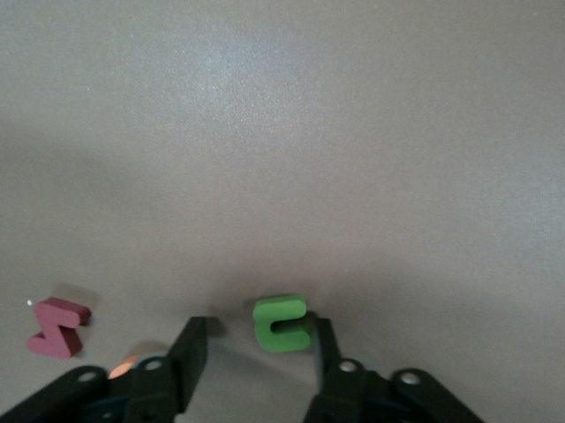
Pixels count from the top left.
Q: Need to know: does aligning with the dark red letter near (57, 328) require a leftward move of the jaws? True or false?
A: true
